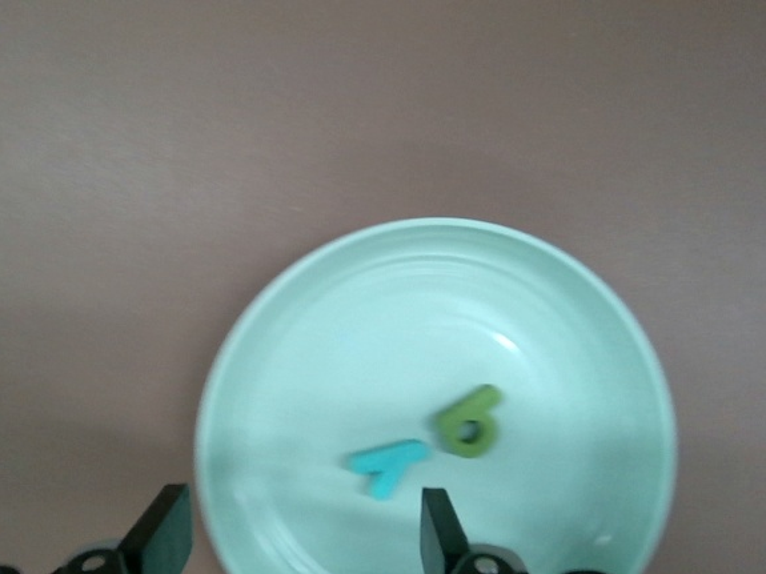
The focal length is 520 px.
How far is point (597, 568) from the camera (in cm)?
22.4
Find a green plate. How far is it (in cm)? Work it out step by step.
Position in the image: (313, 306)
Edges: (196, 476), (661, 369)
Size in the image = sqrt((661 - 196)**2 + (476 - 369)**2) = 477 px
Actual size ~ 19.6 cm
Distance from the camera = focal length * actual size / size in the image = 520 * 19.6 / 477 = 21.4 cm
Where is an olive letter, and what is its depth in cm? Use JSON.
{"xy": [469, 420], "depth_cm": 23.1}
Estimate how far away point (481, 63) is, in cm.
23.3
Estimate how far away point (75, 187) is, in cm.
23.5
